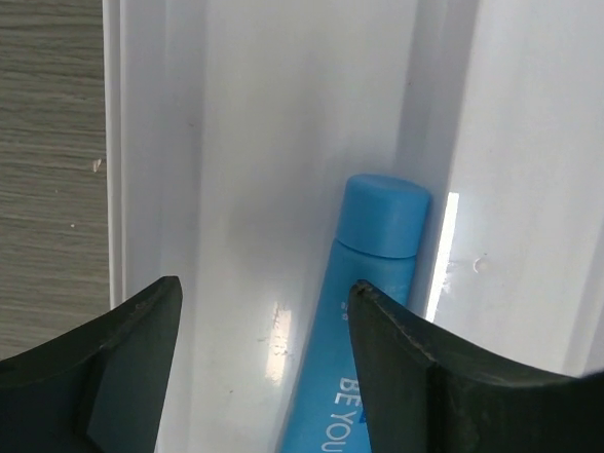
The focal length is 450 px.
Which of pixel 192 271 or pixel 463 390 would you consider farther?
pixel 192 271

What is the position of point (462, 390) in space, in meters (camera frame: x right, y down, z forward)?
(0.023, 0.023, 0.064)

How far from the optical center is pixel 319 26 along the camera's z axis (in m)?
0.159

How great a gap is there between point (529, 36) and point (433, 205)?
66mm

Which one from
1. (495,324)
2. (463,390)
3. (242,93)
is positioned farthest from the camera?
(495,324)

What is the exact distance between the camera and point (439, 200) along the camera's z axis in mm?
173

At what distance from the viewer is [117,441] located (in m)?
0.087

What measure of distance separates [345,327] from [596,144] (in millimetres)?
113

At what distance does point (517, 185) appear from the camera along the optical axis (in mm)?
172

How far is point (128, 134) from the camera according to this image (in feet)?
0.554

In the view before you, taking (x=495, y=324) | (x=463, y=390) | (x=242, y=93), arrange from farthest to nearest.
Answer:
(x=495, y=324)
(x=242, y=93)
(x=463, y=390)

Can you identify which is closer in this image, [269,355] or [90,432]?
[90,432]

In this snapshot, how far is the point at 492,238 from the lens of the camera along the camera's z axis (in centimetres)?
17.7

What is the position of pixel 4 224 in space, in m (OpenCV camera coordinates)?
(-0.126, -0.001, 0.179)

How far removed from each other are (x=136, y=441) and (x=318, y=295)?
9.7cm

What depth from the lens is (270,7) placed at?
0.157 metres

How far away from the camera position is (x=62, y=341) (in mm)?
87

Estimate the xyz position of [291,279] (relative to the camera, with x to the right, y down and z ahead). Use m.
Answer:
(-0.005, 0.022, 0.180)

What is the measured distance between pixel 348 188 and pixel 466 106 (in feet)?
0.181

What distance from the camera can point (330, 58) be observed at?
0.529ft

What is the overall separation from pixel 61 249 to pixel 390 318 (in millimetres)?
145

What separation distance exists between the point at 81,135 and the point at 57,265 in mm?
57

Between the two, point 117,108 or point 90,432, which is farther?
point 117,108
